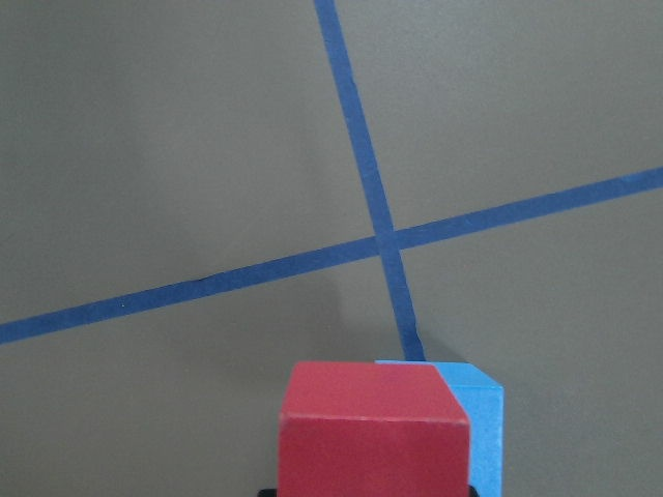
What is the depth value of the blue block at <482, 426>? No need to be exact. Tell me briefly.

Somewhere near 189 millimeters.

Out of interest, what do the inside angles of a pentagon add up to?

The inside angles of a pentagon add up to 540 degrees.

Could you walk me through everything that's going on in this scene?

A red block sits at the bottom of the view, with a light blue block partly hidden behind it. The plain grey surface around them is marked by two dark blue lines that cross each other. Small dark bits, probably the gripper's tips, just show at the bottom edge.

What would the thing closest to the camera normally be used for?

Stacking or building.

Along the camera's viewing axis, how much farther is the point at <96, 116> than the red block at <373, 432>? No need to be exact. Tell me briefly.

121 millimeters, approximately.

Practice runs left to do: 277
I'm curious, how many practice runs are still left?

There are 277 practice runs left.

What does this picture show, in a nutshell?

It shows a red block in front of a light blue one on a grey surface with crossing dark blue lines.

